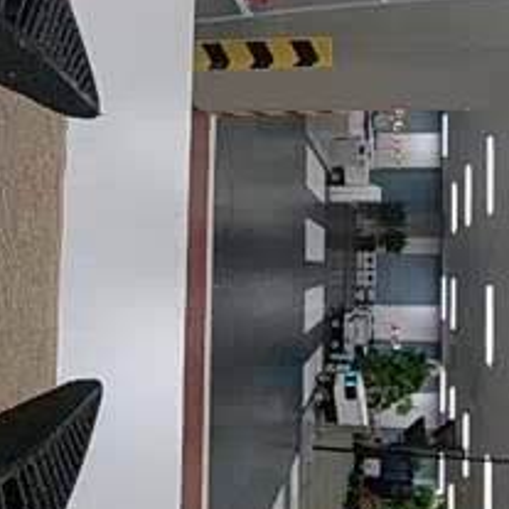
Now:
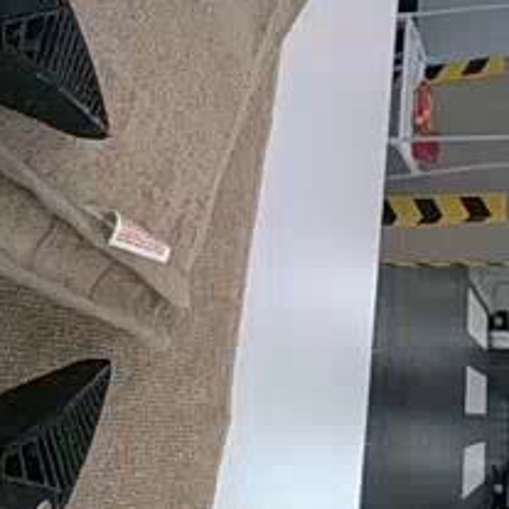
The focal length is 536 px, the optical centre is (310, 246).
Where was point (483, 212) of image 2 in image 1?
[311, 56]
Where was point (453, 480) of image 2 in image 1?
[295, 319]
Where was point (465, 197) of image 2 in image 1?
[295, 41]
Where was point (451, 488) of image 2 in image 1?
[293, 325]
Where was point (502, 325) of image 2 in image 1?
[339, 180]
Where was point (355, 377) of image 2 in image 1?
[175, 146]
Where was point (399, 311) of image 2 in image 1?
[239, 164]
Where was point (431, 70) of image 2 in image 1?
out of view
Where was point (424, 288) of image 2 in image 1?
[263, 143]
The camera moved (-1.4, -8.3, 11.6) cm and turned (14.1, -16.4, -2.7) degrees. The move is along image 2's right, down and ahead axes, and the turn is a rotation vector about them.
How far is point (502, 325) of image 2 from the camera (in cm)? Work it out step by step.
Same point in image 1: (339, 180)
Lens distortion: small
With the camera's turn undone = (339, 180) rotated by (-14.1, 16.4, 2.7) degrees = (501, 319)
Parallax in y = 319 - 325 = -6 px, too small to triangulate
Depth: about 854.9 cm
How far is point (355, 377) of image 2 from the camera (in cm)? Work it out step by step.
Same point in image 1: (175, 146)
Lens distortion: small
With the camera's turn undone = (175, 146) rotated by (-14.1, 16.4, 2.7) degrees = (334, 278)
Parallax in y = 278 - 377 = -99 px
Pixels from centre = 278 - 246 = 32 px
Depth = (focal length * move down - pixels from centre * move ahead) / parallax = (536 * (-8.3) - 32 * 11.6) / (-99) = (-4448.8 - 371.2) / (-99) = -4820 / (-99) = 48.7 cm
